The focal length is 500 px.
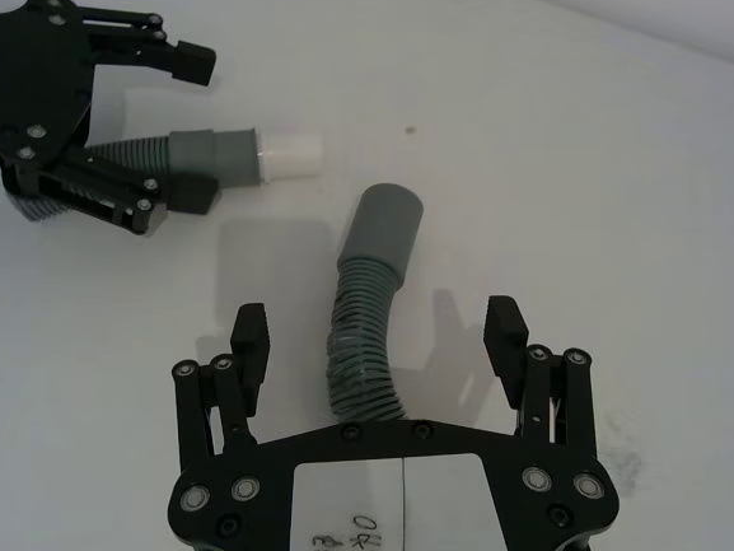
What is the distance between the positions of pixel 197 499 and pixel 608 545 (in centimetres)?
13.5

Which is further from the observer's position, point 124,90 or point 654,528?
point 124,90

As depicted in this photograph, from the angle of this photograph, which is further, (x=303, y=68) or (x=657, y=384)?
(x=303, y=68)

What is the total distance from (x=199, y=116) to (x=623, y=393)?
0.216 m

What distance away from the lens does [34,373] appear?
173mm

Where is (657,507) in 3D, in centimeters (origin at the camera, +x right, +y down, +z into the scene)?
(9.8, 7.8, 17.1)

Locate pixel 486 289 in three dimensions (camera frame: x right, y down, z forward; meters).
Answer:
(0.048, 0.006, 0.203)

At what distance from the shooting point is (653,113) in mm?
259

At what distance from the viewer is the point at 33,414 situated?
16.7 centimetres

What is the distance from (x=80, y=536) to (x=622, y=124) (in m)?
0.287

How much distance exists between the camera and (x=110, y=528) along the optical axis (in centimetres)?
15.4

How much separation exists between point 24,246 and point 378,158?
0.495ft

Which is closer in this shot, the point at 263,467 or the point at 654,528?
the point at 263,467

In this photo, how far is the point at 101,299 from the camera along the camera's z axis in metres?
0.187

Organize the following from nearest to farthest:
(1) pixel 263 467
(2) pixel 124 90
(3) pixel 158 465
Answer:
(1) pixel 263 467 < (3) pixel 158 465 < (2) pixel 124 90

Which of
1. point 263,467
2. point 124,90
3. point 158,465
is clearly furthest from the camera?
point 124,90

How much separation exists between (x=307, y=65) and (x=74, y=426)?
0.633 feet

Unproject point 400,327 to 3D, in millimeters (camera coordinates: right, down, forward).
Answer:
(13, 20, 192)

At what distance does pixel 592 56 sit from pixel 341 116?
0.493ft

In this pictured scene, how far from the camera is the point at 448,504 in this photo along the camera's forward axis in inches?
4.03

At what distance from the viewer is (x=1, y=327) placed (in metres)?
0.178

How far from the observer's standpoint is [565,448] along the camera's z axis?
0.114m

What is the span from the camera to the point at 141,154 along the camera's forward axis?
0.187 metres
